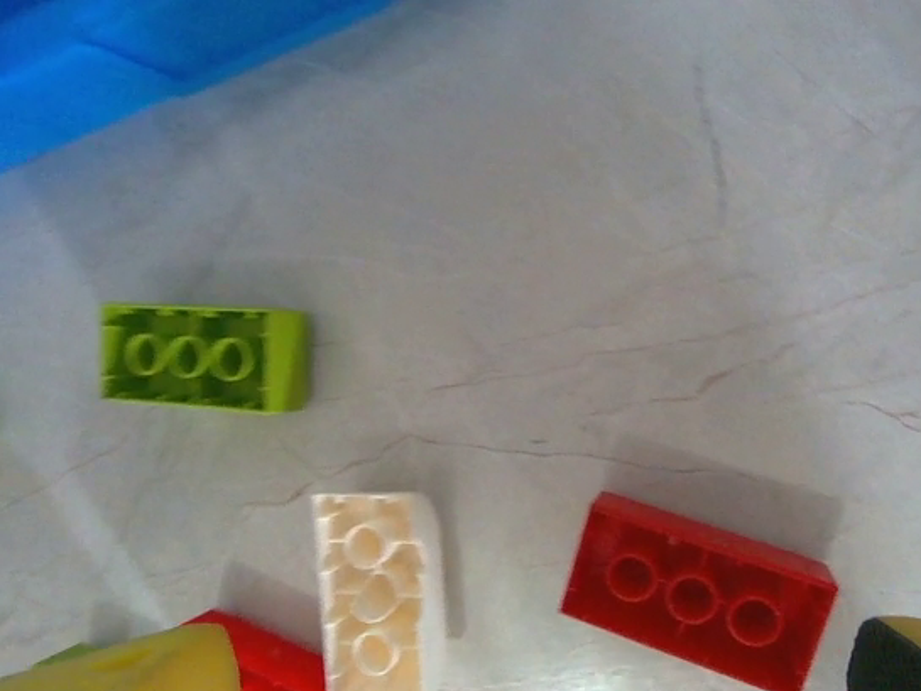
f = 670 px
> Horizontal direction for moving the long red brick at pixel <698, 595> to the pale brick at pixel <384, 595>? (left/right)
left
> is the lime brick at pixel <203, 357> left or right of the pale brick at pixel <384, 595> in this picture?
left
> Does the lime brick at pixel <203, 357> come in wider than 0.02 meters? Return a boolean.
true
